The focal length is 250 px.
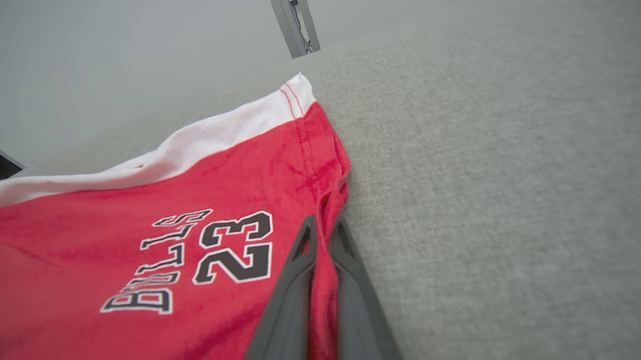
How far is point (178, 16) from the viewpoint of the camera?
1.593ft

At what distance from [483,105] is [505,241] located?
0.081 m

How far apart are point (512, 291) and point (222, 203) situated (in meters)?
0.118

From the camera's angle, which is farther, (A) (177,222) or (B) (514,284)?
(A) (177,222)

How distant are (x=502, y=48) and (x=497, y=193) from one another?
0.130m

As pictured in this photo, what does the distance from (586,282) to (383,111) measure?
0.387ft

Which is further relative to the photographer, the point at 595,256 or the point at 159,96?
the point at 159,96

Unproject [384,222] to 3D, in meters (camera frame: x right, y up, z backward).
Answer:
(0.026, -0.010, -0.100)

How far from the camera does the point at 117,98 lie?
601 millimetres

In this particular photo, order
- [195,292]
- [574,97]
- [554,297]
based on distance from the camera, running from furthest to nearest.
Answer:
[574,97] → [195,292] → [554,297]

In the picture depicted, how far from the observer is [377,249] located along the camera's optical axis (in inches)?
3.68

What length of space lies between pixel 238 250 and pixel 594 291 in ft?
0.377

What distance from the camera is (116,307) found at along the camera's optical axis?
0.305ft

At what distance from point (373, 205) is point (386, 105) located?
78 mm

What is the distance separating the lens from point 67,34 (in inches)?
19.44

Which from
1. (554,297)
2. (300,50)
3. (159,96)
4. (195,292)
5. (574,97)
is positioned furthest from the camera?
(159,96)

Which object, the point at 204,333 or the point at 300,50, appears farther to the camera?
the point at 300,50

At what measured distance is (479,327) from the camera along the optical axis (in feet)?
0.228

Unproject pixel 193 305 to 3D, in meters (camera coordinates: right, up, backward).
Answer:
(-0.045, -0.038, -0.086)

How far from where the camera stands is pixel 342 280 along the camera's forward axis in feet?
0.232

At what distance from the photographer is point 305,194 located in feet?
0.354

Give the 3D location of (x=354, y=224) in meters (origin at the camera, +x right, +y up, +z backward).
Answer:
(0.014, -0.011, -0.104)

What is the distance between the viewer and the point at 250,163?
0.433 feet
